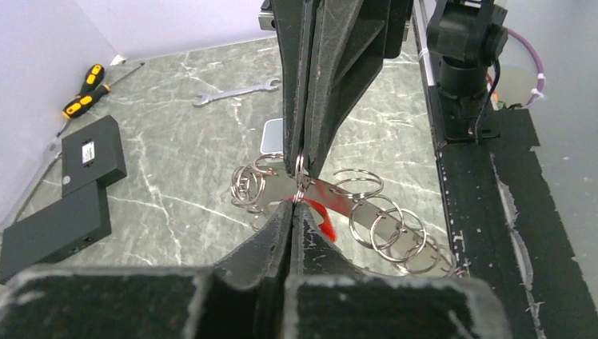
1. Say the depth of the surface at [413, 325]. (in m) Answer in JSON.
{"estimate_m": 0.031}
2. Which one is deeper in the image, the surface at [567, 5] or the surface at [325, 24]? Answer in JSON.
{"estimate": "surface at [567, 5]"}
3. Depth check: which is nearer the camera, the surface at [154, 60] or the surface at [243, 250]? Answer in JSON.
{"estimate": "surface at [243, 250]"}
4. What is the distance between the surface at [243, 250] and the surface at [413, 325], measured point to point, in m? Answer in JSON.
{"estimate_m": 0.067}
